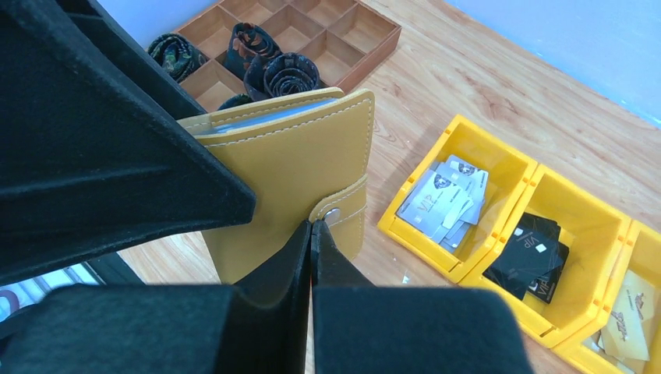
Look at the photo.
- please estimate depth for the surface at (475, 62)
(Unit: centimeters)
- Around 58.4 centimeters.
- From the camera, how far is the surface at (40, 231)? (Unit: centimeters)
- The surface at (40, 231) sits about 8.2 centimeters away.
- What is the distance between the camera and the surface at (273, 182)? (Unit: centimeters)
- Looks like 12.0 centimeters.
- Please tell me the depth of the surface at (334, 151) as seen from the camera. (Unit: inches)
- It's about 5.0 inches away.
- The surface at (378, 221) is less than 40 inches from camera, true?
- Yes.
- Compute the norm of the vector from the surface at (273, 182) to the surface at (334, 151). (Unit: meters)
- Just about 0.026 meters.
